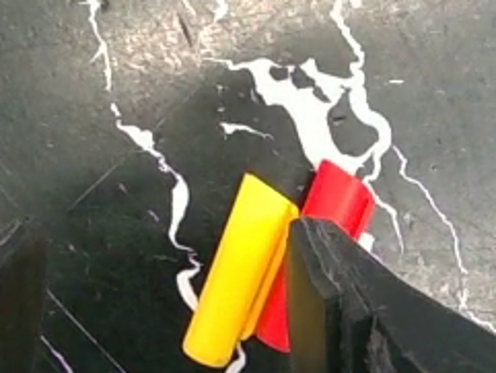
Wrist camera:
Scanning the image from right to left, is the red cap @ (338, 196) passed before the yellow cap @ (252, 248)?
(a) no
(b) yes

(b) yes

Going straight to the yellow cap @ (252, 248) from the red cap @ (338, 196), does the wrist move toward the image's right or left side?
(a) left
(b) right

(a) left

